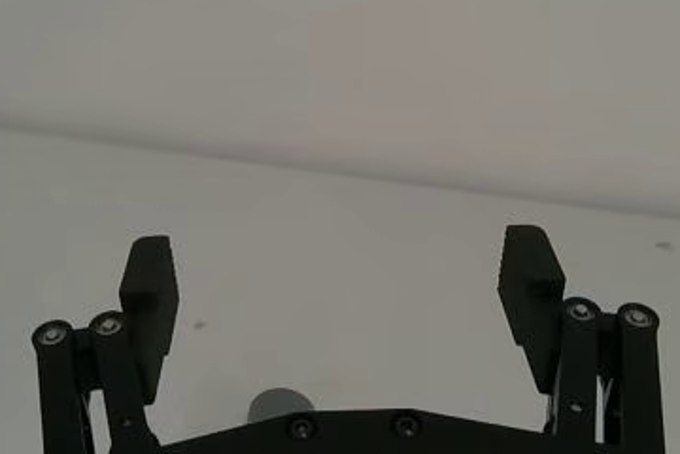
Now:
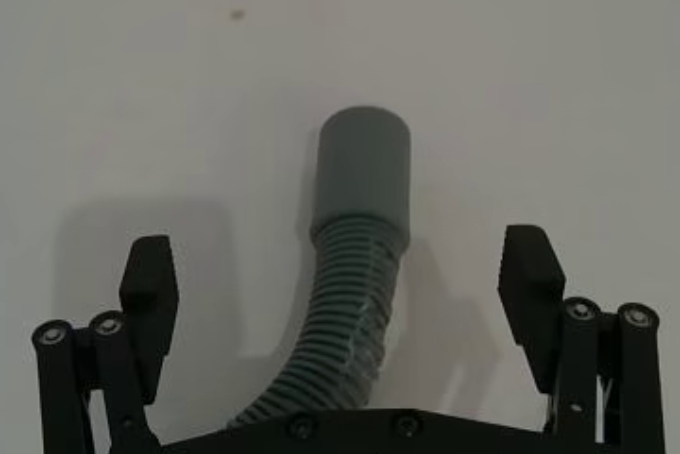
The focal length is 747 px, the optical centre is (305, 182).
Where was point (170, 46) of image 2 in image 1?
hidden
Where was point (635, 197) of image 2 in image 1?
hidden
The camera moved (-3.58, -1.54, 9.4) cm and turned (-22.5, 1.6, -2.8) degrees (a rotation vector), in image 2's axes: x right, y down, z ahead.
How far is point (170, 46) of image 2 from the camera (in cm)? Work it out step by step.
Match in image 1: hidden, so can't triangulate
Depth ≈ 27.1 cm
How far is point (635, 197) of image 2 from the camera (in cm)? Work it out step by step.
Match in image 1: hidden, so can't triangulate
Depth ≈ 25.5 cm
